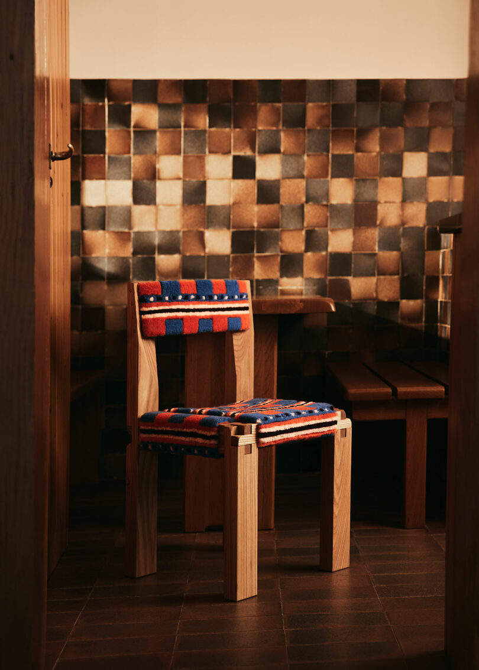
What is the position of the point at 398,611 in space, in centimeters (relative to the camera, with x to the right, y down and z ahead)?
(45, 78, 206)

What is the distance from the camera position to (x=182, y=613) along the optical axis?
81.4 inches

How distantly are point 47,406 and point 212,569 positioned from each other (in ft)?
3.59

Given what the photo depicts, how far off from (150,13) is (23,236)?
254 cm

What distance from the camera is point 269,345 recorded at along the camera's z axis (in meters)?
2.89

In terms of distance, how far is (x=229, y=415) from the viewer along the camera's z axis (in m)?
2.24

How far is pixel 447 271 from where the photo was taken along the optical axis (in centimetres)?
359

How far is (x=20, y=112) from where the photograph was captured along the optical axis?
1417 millimetres

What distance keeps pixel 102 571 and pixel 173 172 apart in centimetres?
199

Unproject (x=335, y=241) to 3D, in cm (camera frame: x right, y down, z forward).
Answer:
(48, -47, 367)

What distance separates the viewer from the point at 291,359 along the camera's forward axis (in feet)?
12.2

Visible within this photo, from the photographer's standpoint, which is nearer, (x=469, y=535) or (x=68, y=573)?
(x=469, y=535)

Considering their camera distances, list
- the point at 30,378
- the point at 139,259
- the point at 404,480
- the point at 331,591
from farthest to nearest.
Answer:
the point at 139,259
the point at 404,480
the point at 331,591
the point at 30,378

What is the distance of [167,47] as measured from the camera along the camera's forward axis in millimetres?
3580

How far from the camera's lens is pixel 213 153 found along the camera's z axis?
362cm

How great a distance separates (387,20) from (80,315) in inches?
83.1

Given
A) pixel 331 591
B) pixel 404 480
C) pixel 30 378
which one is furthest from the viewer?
pixel 404 480

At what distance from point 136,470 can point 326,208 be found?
1.86 m

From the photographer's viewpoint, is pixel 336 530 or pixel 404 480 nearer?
pixel 336 530

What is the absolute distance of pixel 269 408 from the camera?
7.77ft

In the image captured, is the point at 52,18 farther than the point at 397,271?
No

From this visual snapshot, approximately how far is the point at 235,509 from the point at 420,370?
4.89 feet

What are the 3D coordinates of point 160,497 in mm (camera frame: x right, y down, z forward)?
(-361, 742, 3348)
